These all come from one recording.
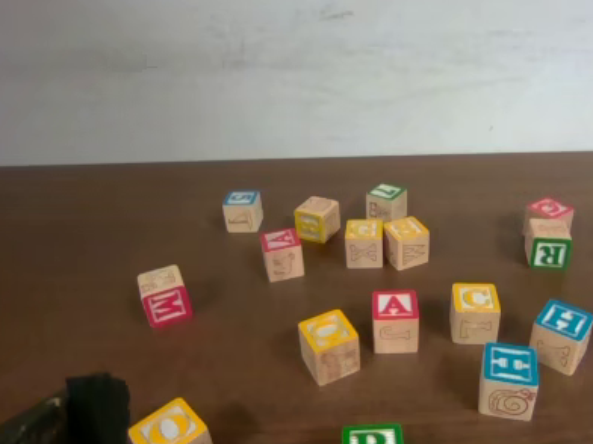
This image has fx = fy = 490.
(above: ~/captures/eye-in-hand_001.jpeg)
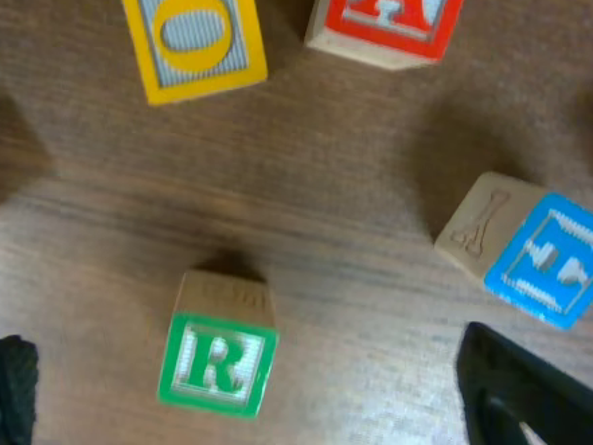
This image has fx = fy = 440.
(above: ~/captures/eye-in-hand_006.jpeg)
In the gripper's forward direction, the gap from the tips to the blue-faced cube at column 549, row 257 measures three centimetres.
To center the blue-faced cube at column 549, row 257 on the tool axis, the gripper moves eight centimetres right and one centimetre up.
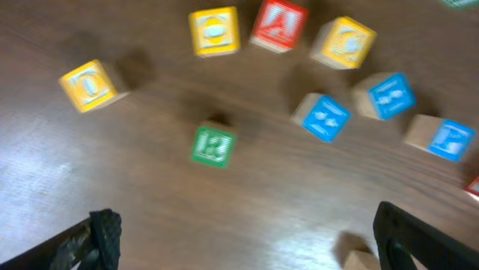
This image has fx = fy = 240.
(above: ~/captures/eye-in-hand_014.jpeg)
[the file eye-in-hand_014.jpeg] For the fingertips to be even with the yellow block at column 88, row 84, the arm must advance eleven centimetres.
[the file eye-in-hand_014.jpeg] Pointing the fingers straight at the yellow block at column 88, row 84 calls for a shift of twelve centimetres left and three centimetres up.
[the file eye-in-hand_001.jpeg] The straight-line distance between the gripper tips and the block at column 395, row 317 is twenty-three centimetres.
